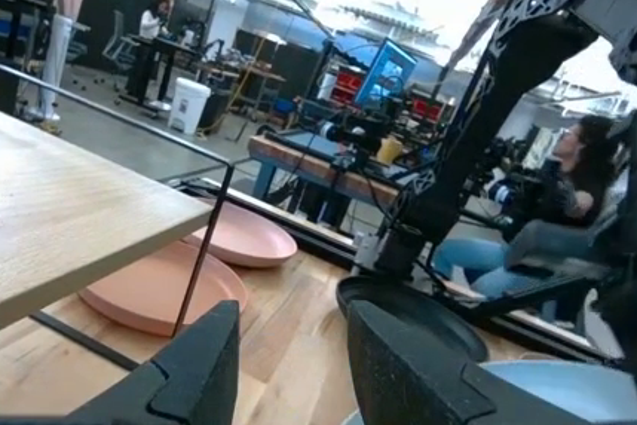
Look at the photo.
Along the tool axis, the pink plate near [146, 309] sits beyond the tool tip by 31.1 centimetres.
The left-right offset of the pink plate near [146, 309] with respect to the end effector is 11.7 centimetres left.
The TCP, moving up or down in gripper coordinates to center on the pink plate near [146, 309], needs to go 16.4 centimetres down.
